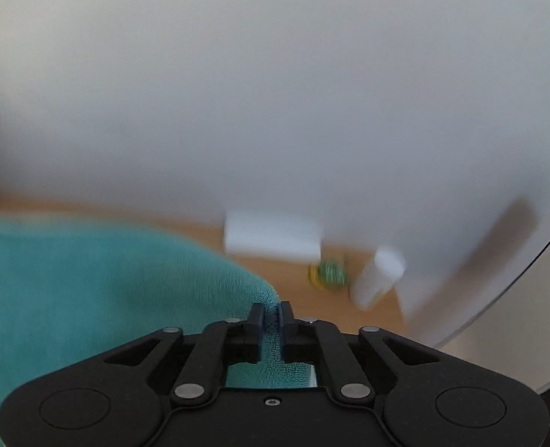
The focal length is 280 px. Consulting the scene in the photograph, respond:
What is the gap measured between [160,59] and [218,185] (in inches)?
6.31

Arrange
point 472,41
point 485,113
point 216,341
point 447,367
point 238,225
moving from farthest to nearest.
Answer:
point 238,225, point 485,113, point 472,41, point 216,341, point 447,367

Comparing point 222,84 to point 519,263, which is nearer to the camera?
point 222,84

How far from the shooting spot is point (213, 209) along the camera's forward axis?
0.35 m

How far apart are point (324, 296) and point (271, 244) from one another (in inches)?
3.73

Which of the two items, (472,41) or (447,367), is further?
(472,41)

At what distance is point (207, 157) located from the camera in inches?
11.56

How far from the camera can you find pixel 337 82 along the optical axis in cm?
23.6

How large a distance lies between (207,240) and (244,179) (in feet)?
0.32

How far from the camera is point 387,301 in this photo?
13.35 inches

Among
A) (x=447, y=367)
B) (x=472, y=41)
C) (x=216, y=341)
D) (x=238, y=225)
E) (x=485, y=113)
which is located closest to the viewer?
(x=447, y=367)

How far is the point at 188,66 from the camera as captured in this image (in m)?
0.22

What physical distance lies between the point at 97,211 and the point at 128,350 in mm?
350

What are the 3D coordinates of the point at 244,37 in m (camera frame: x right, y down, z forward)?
(-0.026, -0.161, 0.203)

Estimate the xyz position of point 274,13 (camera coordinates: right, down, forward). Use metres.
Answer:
(-0.001, -0.177, 0.188)

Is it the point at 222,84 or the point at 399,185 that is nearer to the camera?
the point at 222,84

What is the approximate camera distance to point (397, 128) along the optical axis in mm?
268

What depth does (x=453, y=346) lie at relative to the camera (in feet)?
1.30

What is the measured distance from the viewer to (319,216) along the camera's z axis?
35.7cm

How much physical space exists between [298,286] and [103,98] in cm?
30.5

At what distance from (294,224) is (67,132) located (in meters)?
0.31

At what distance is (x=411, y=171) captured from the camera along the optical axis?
30.5 centimetres

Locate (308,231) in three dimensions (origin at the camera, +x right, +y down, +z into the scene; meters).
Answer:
(0.045, 0.011, 0.374)
